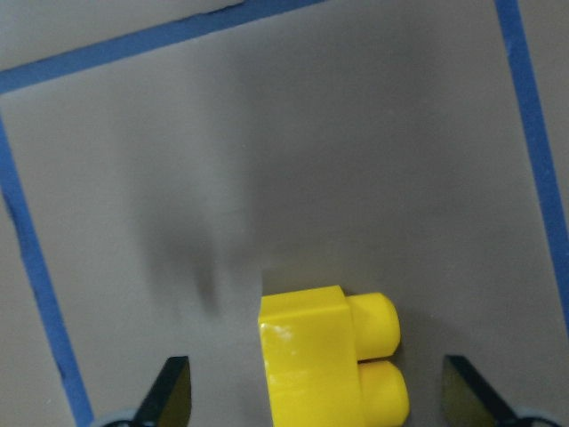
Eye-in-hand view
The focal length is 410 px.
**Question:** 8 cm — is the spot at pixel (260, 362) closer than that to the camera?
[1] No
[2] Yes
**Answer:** 1

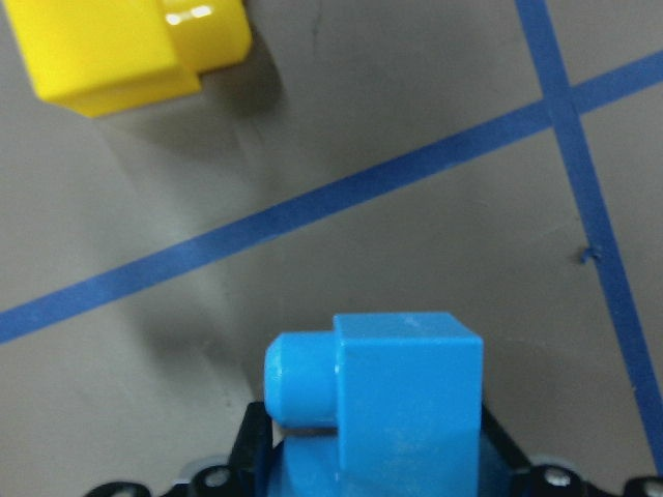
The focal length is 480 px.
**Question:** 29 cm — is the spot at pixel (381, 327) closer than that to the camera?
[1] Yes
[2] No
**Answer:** 1

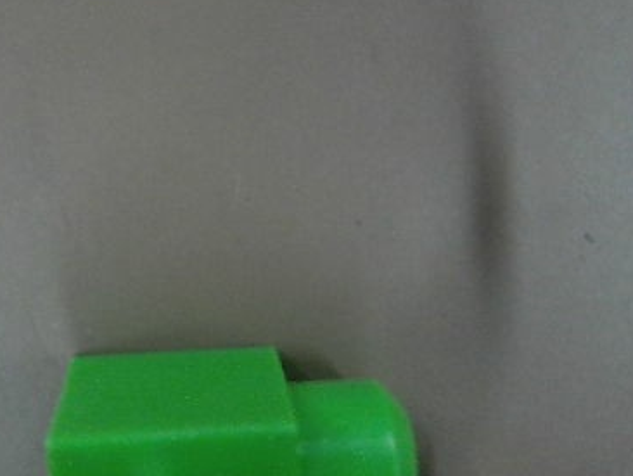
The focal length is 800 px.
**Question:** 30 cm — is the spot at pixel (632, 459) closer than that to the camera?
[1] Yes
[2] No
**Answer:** 1

